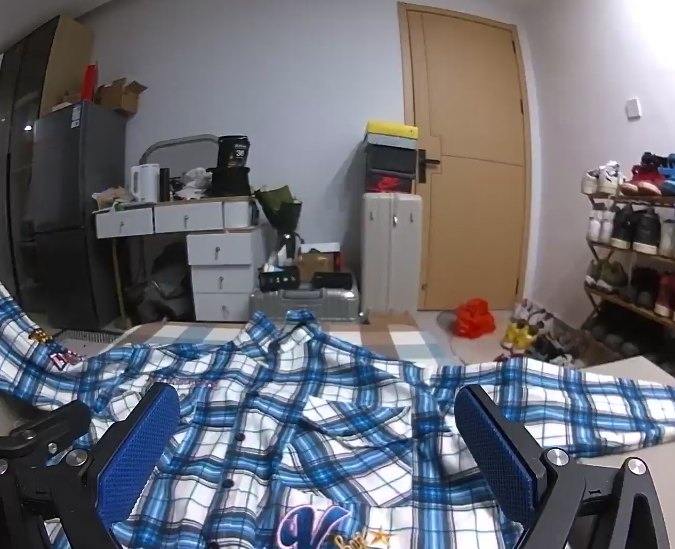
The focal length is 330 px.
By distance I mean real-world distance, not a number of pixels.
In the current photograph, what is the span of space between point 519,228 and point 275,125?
5.416 feet

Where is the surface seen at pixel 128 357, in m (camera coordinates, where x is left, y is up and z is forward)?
(0.331, -0.129, 0.434)

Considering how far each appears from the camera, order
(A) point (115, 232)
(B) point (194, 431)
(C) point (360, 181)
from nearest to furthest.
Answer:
(B) point (194, 431), (A) point (115, 232), (C) point (360, 181)

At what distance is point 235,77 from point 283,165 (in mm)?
662

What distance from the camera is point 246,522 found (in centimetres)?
19.7

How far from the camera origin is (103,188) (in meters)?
1.507

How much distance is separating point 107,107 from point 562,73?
9.149 ft

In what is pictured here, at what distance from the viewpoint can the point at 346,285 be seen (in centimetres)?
134.4

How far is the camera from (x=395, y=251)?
4.822 feet

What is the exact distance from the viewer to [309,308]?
1284 millimetres

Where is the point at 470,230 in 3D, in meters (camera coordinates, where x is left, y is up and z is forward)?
(-0.831, 0.281, 1.926)

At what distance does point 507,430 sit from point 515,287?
7.372 feet

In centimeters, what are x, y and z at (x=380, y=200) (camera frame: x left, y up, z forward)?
(-19.4, 32.6, 142.8)

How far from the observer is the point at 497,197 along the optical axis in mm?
1874

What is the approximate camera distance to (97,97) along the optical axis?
4.826ft

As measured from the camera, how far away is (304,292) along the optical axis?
1280mm

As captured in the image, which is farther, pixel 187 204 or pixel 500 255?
pixel 500 255

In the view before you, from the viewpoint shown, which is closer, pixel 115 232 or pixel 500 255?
pixel 115 232

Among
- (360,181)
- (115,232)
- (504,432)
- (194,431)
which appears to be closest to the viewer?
(504,432)

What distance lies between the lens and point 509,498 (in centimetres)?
6.4

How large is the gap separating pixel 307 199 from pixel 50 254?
1.593 metres

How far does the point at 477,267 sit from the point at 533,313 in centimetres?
49.0

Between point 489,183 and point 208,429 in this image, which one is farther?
point 489,183
